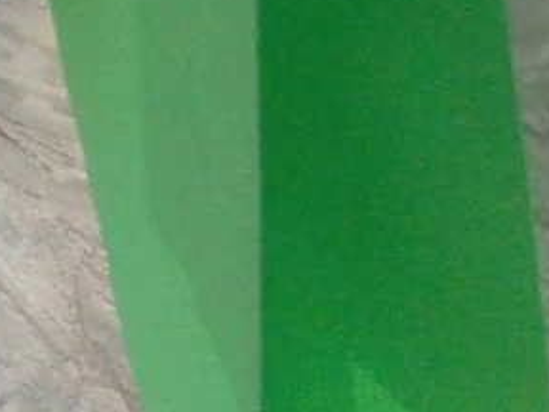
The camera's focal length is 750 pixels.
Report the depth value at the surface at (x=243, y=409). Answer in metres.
0.138 m
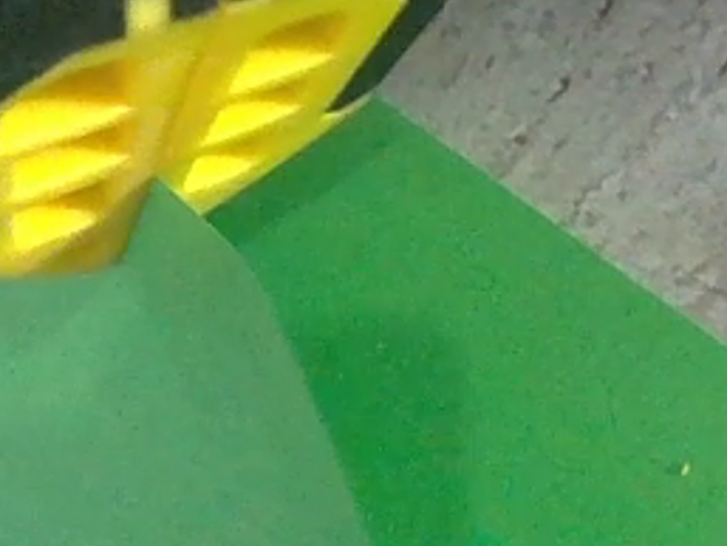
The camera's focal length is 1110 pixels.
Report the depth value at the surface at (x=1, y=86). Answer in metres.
0.071 m
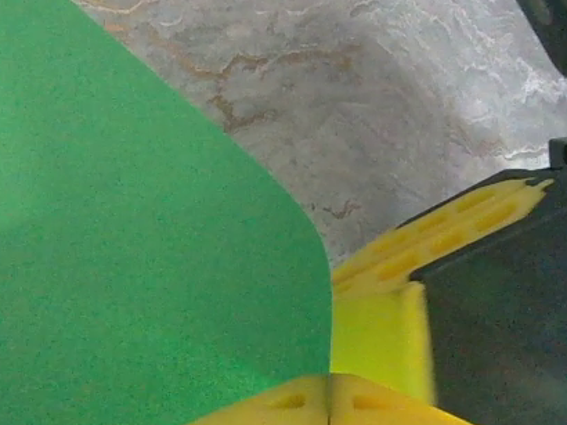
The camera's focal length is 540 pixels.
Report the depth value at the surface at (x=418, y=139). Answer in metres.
0.204 m
